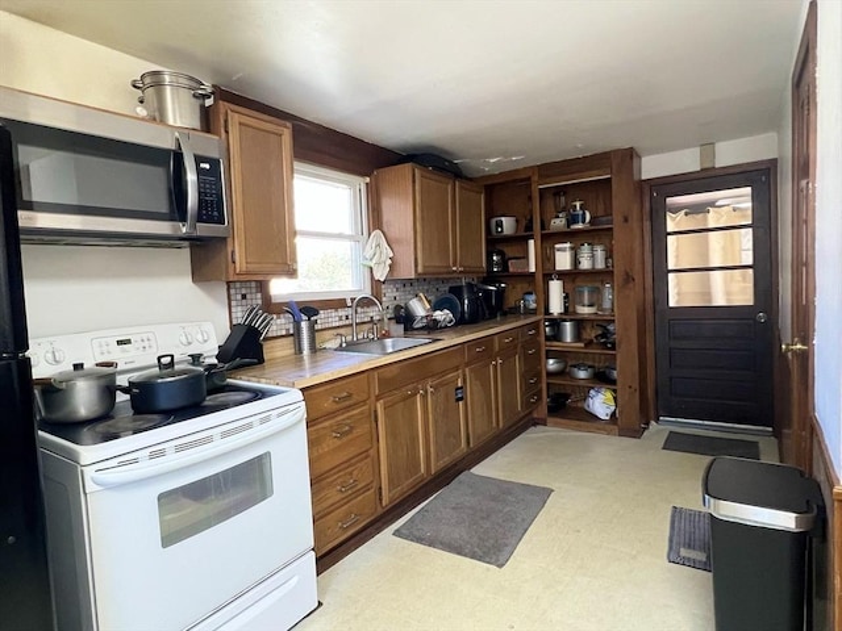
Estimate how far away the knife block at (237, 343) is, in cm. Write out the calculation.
Opposite edges: (216, 356), (264, 356)
Actual size ≈ 22.5 cm
Size in pixels = 264 − 216 = 48 px
Focal length ≈ 480 px
Depth = focal length × actual size / size in pixels = 480 × 22.5 / 48 = 225.0 cm
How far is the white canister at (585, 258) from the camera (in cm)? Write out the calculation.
Opposite edges: (585, 242), (585, 270)
Actual size ≈ 22.9 cm
Size in pixels = 270 − 242 = 28 px
Depth = focal length × actual size / size in pixels = 480 × 22.9 / 28 = 392.6 cm
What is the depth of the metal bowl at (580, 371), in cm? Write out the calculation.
Opposite edges: (568, 370), (594, 372)
Actual size ≈ 22.6 cm
Size in pixels = √((594 − 568)² + (372 − 370)²) = 26 px
Depth = focal length × actual size / size in pixels = 480 × 22.6 / 26 = 417.2 cm
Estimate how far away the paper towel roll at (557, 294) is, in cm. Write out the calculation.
Opposite edges: (556, 278), (556, 315)
Actual size ≈ 31.5 cm
Size in pixels = 315 − 278 = 37 px
Depth = focal length × actual size / size in pixels = 480 × 31.5 / 37 = 408.6 cm
